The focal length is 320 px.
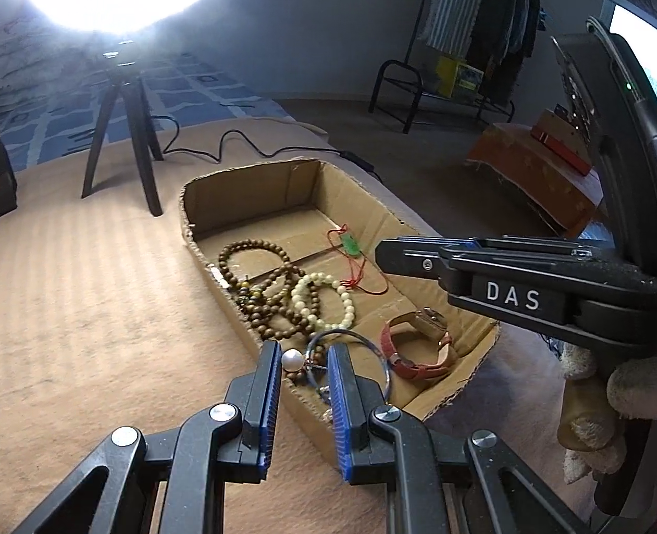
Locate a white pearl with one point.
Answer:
(292,359)

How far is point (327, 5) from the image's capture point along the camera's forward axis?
1.365 meters

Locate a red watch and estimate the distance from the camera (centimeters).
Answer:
(416, 348), 26.3 centimeters

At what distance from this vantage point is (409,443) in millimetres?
66

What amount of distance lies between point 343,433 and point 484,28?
2.374 meters

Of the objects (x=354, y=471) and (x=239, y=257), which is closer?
(x=354, y=471)

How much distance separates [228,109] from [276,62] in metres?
1.204

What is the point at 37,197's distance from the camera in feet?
0.954

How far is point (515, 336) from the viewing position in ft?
1.034

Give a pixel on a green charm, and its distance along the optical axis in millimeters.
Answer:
(352, 245), 337 millimeters

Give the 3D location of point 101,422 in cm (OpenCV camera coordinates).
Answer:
(-15.4, 10.8, 16.1)

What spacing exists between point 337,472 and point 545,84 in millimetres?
3118

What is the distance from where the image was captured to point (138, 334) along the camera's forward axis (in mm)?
218

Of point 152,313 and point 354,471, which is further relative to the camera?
point 152,313

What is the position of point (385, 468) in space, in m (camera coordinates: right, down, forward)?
(0.014, 0.047, 0.064)

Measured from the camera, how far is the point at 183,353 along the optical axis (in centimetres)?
21.8

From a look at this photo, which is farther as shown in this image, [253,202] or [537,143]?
[537,143]

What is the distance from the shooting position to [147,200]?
0.320 metres

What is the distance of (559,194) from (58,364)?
1.667 m

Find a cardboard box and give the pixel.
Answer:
(301,186)

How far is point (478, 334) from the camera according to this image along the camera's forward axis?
0.251 meters
